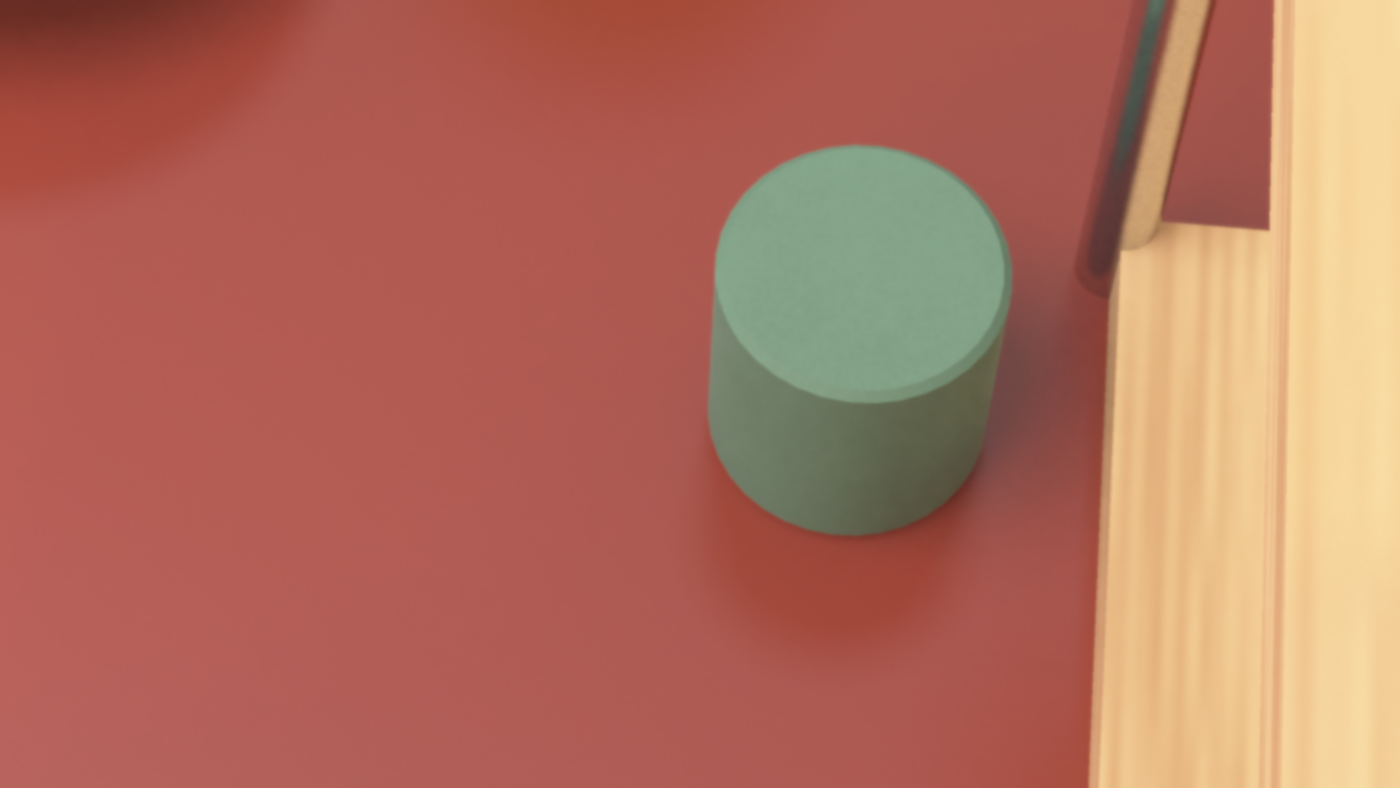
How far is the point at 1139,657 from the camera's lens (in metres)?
0.497

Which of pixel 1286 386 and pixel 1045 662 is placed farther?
pixel 1045 662

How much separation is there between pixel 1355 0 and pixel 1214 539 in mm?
156

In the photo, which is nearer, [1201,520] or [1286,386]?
[1286,386]

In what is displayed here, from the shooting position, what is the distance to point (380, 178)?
54.5 centimetres

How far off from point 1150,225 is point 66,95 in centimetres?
15.7

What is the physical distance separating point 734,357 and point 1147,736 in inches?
2.84

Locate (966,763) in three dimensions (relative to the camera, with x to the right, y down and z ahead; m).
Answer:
(0.035, 0.049, 0.504)

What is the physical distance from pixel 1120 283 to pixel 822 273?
0.053 m

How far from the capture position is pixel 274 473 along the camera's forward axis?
522mm

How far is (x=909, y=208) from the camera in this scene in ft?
1.630

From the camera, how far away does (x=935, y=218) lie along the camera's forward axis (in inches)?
19.54

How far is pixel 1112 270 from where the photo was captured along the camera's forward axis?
20.91 inches

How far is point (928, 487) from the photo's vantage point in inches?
20.15

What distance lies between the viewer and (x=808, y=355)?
0.486 m

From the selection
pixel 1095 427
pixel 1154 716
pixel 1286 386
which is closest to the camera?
pixel 1286 386

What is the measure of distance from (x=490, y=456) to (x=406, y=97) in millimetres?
60

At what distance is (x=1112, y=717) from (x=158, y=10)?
0.579 feet

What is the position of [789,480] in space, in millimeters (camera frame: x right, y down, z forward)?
(12, 12, 508)

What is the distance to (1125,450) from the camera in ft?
1.678

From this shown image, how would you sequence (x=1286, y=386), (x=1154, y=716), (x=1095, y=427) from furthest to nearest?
(x=1095, y=427), (x=1154, y=716), (x=1286, y=386)

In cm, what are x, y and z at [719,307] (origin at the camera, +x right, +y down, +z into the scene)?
(0.3, -1.1, 49.2)
